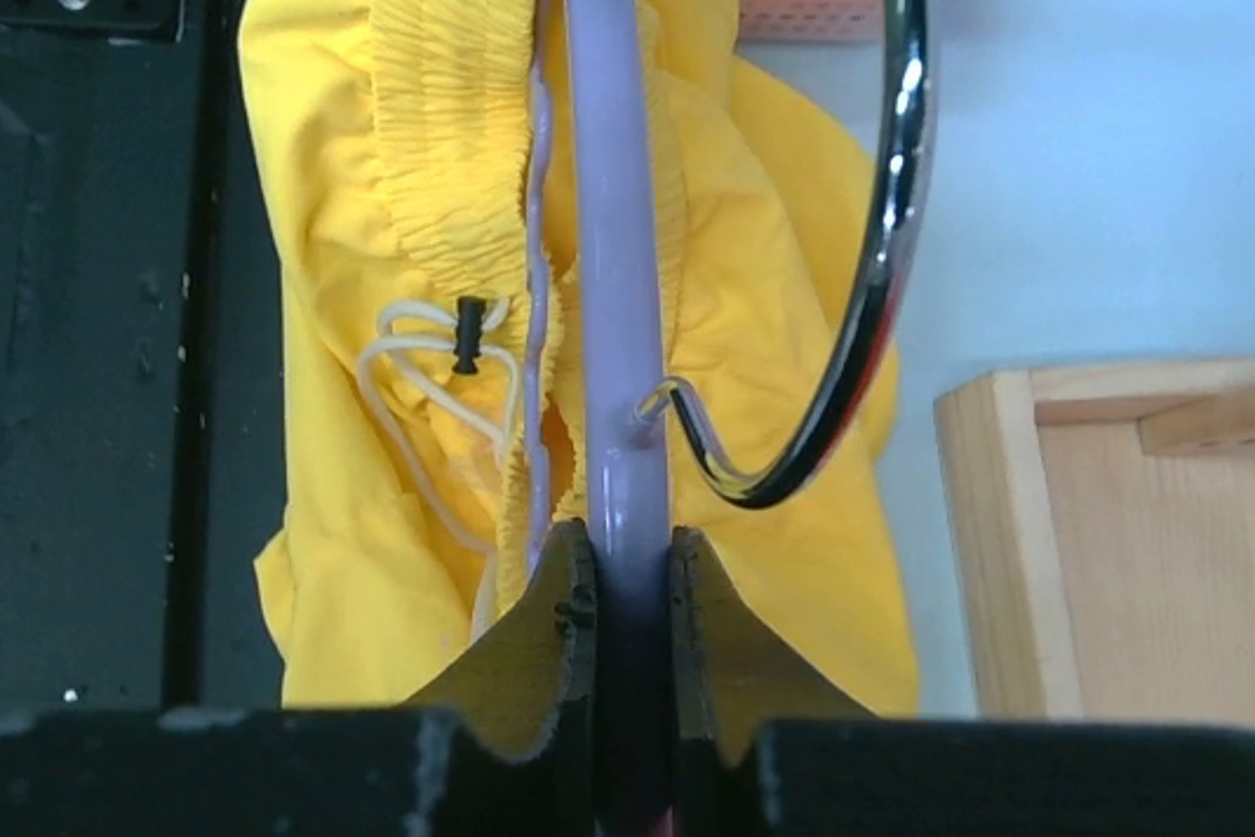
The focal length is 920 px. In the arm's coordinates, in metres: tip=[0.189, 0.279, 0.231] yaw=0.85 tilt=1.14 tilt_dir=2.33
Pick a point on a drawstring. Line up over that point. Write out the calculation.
Drawstring: at (461, 335)
Going straight down, the gripper lands at: (640, 546)
Offset right in the image ≈ -0.034 m
Offset up in the image ≈ 0.082 m
Image right, in the arm's axes = (cos(yaw), sin(yaw)) = (cos(0.85), sin(0.85)) = (0.660, 0.751)
Image up, in the arm's axes = (-sin(yaw), cos(yaw)) = (-0.751, 0.660)
Move = offset right · image right + offset up · image up = -0.034 · (0.660, 0.751) + 0.082 · (-0.751, 0.660) = (-0.084, 0.029) m
Goal = tip + move = (0.189, 0.279) + (-0.084, 0.029) = (0.105, 0.308) m
Length of the move = √((-0.084)² + 0.029²) = 0.089 m
Lined up to begin with (within 0.02 m)? 0.089 ≥ 0.02, so no
